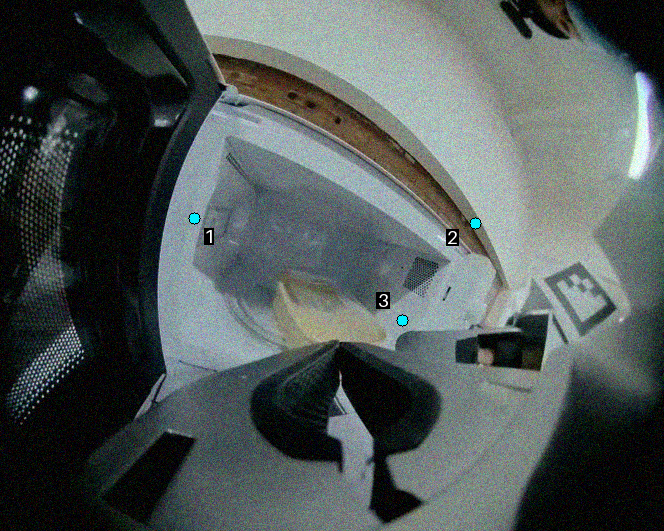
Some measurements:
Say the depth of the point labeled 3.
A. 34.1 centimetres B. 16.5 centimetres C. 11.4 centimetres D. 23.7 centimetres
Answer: D
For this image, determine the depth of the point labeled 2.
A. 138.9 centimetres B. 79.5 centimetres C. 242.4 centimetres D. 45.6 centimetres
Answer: B
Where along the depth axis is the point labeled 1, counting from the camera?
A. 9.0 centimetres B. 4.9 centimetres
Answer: A
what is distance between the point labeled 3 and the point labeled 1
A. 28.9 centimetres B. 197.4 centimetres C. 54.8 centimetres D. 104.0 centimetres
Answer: A
